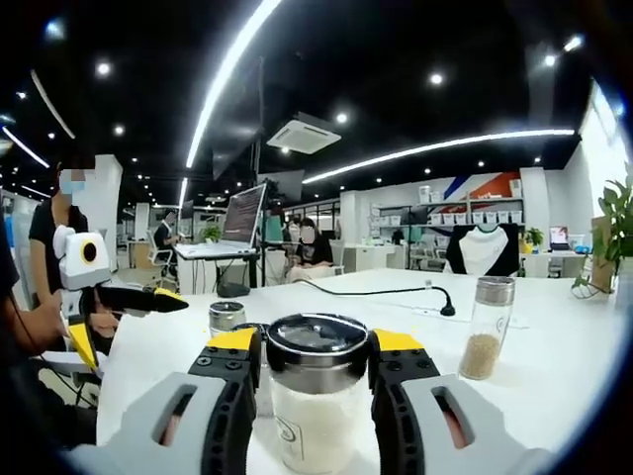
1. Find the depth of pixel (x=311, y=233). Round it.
245 cm.
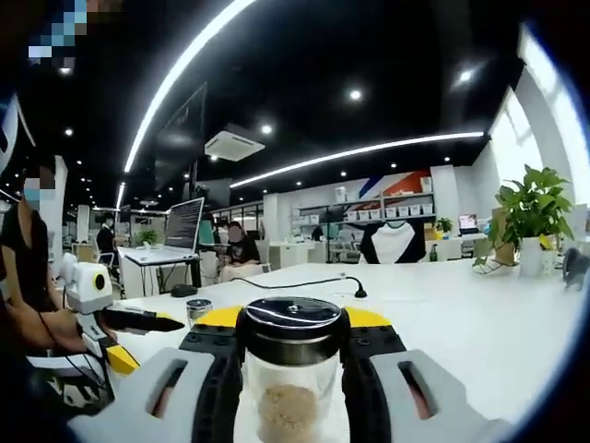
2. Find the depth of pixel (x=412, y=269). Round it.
78 cm.
